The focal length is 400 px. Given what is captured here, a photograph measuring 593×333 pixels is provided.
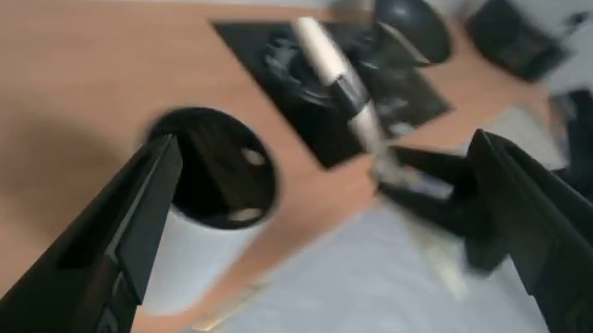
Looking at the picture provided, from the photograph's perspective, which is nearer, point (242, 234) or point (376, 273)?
point (242, 234)

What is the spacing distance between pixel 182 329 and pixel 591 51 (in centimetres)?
211.6

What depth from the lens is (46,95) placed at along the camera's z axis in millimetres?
489

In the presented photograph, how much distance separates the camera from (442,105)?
1132 mm

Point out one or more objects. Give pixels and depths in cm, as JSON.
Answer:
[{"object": "black hob", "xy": [263, 44], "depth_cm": 81.9}]

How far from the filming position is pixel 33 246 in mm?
389

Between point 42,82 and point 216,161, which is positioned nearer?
point 216,161

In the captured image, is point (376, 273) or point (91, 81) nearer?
point (91, 81)

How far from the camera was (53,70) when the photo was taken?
51.4cm

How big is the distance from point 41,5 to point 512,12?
5.239 ft

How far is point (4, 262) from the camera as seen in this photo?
1.210ft

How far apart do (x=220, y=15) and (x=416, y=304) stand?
1638mm

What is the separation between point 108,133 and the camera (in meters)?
0.51

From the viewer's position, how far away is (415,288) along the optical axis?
1.88m

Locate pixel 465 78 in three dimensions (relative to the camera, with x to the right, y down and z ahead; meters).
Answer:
(0.584, -0.307, 1.356)

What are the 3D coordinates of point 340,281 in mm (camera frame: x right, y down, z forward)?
(186, 492, 1687)

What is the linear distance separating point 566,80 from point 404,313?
1354 millimetres

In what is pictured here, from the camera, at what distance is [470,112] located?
1.22m
